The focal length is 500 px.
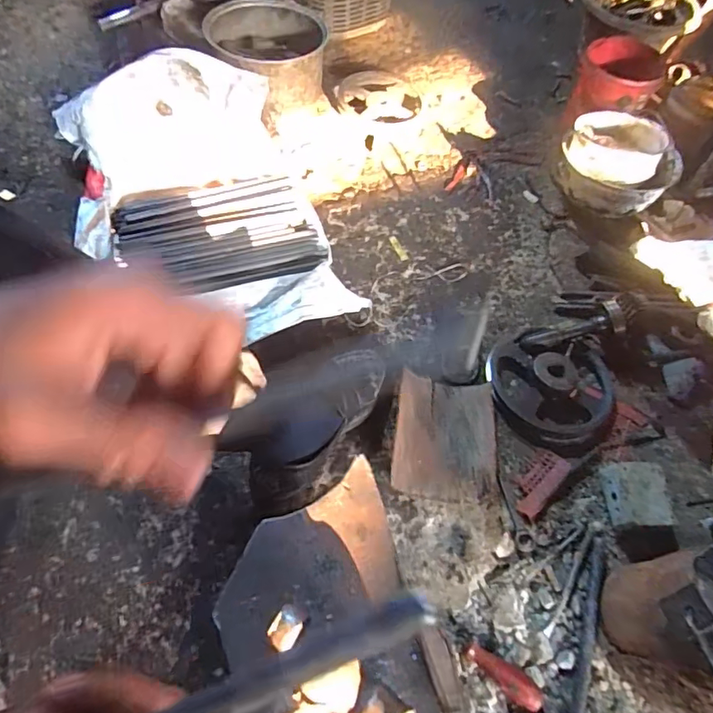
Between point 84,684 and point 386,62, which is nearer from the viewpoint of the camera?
point 84,684

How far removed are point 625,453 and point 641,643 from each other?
269mm

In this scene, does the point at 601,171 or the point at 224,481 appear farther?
the point at 601,171

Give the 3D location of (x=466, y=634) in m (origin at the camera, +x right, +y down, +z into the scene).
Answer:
(0.134, 0.341, 0.613)

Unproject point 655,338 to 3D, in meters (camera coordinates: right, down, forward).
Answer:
(0.500, -0.030, 0.837)

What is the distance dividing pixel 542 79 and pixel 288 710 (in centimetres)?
135.7

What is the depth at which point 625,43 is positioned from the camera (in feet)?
3.418

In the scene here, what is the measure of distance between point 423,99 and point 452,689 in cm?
111.3

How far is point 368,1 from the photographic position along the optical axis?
1184 millimetres

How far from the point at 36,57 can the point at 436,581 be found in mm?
1370

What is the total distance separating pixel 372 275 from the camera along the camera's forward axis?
0.901 meters

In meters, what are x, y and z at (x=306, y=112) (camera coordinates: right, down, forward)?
(-0.109, -0.532, 1.091)

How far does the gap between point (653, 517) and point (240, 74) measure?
99.2cm

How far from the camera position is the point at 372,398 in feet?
2.302

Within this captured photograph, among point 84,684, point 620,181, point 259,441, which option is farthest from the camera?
point 620,181

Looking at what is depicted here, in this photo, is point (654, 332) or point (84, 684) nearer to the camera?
point (84, 684)

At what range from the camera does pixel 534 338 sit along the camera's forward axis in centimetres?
82.5

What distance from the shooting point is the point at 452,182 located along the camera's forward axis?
1026mm

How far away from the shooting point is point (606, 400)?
793mm

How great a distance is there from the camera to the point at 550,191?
1039mm

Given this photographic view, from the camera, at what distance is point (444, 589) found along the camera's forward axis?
2.085ft

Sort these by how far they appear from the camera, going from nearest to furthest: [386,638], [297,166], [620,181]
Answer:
1. [386,638]
2. [620,181]
3. [297,166]

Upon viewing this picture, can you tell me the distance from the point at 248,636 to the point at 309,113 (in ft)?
3.381
